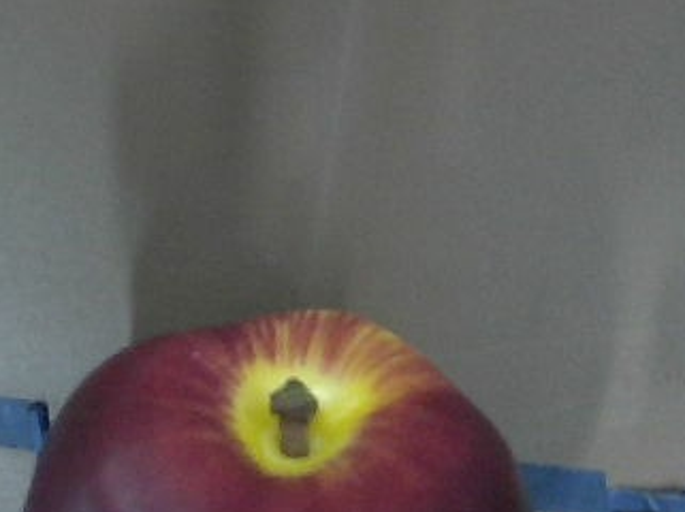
- depth reading for the spot at (48, 235) (centimetres): 16.8
- the spot at (227, 240) distance from lens (centimetres): 17.0
- depth at the spot at (487, 18) (centimetres): 16.1
- the spot at (287, 289) distance from lens (centimetres): 17.4
- the spot at (48, 235) distance from the spot at (429, 301) (centimetres): 6.7
